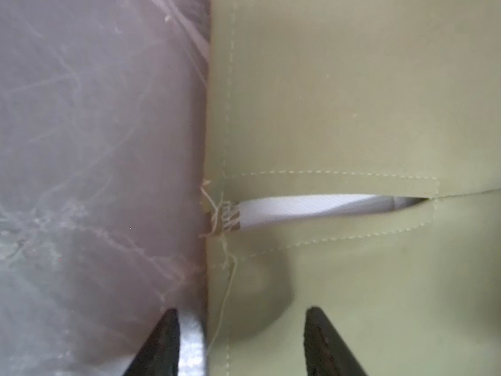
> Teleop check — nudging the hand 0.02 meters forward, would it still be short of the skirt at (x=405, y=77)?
yes
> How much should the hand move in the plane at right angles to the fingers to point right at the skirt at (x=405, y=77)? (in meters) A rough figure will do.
right 0.06 meters / up 0.06 meters
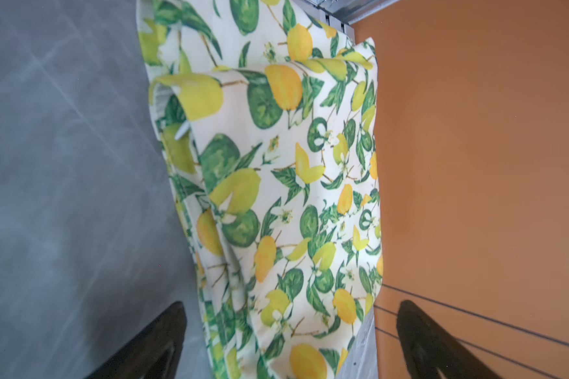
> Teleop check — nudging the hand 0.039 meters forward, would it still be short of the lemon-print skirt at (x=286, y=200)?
yes
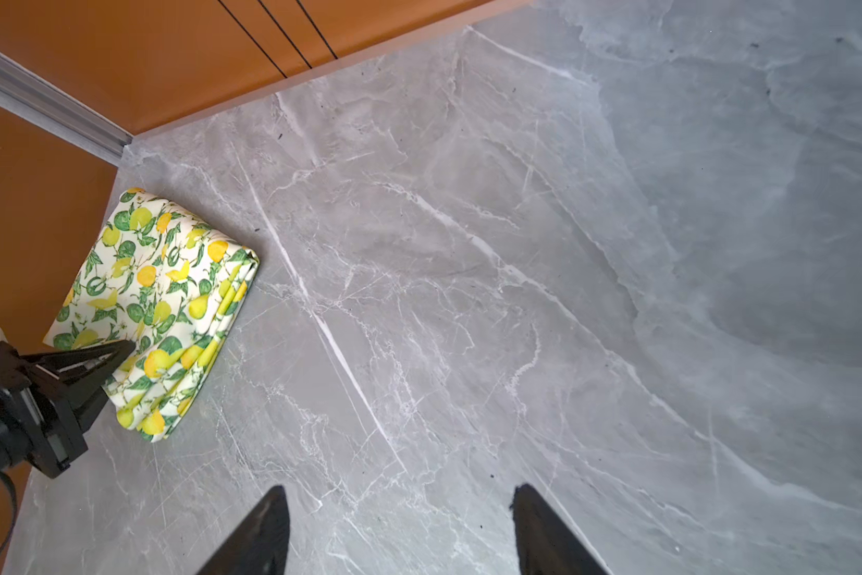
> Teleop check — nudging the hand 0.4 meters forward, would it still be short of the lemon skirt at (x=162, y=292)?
no
